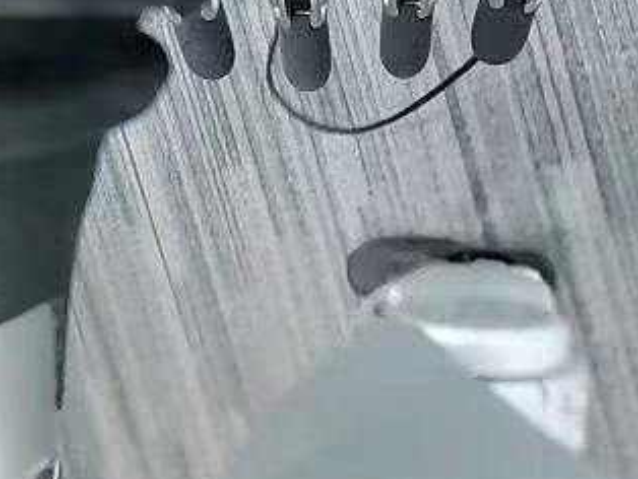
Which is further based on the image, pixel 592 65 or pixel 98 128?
pixel 592 65

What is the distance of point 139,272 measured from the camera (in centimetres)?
65.5

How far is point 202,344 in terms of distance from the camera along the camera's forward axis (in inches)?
25.65

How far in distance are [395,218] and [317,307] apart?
115mm

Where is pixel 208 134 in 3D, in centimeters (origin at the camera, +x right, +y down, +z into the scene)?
(-11.0, -10.4, 62.3)

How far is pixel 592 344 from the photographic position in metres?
0.582

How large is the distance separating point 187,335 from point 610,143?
1.424 ft

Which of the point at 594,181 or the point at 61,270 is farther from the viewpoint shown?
the point at 594,181

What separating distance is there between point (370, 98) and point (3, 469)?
540mm

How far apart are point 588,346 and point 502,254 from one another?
108 mm

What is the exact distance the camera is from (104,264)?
2.171ft

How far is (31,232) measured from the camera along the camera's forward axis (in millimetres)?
60

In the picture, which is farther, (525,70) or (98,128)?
(525,70)

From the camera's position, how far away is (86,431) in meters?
0.690

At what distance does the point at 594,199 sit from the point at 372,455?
447mm

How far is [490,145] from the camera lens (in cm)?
57.5

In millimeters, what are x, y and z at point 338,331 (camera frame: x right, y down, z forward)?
(18, 89, 622)

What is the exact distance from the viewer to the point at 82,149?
0.062 m

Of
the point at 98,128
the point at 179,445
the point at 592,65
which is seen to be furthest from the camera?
the point at 179,445

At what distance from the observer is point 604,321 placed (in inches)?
22.73

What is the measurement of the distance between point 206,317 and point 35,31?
0.612 meters

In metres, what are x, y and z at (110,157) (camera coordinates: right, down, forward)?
(-0.216, -0.085, 0.645)

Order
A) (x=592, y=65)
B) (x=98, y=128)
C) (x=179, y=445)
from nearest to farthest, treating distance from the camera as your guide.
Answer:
(x=98, y=128)
(x=592, y=65)
(x=179, y=445)
